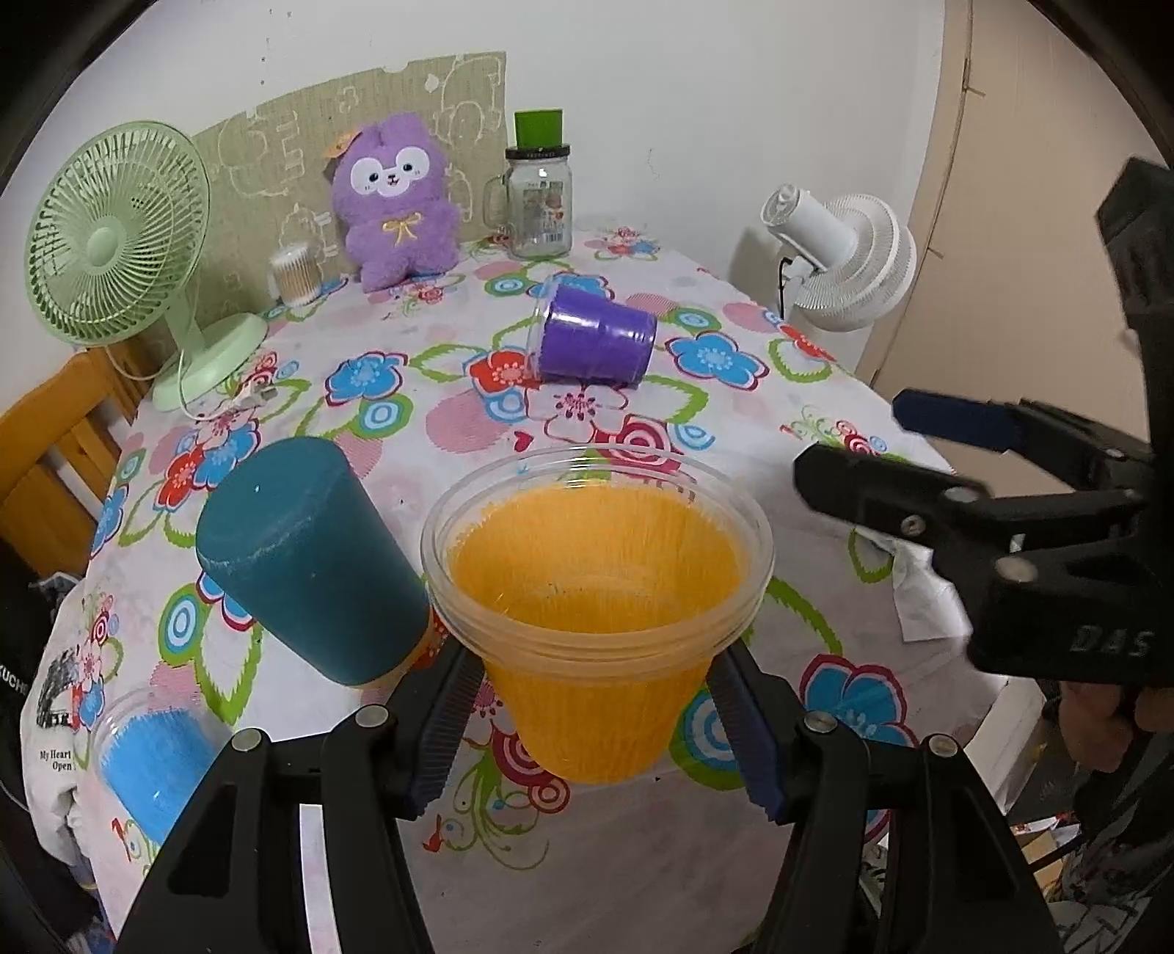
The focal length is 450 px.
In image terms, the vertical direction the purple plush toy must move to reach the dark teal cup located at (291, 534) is down.
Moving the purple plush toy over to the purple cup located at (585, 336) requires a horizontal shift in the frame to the right.
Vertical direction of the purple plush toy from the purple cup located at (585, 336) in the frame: up
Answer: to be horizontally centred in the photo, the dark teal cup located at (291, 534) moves right.
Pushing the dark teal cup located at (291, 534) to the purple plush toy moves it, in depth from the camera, farther
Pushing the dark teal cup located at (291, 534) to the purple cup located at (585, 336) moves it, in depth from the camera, farther
